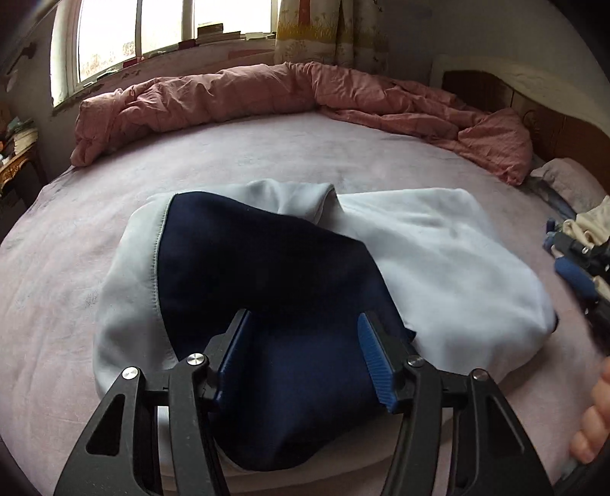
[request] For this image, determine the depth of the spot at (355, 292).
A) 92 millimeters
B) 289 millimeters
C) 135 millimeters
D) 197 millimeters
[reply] C)
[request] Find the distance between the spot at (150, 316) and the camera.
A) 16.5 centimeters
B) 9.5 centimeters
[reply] B)
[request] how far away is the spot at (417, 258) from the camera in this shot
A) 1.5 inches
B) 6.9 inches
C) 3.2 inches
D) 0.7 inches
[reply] B)
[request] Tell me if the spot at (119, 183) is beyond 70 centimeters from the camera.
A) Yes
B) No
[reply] B)
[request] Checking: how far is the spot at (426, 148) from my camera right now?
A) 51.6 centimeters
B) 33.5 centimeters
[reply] A)
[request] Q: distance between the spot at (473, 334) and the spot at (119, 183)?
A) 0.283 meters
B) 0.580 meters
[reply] B)
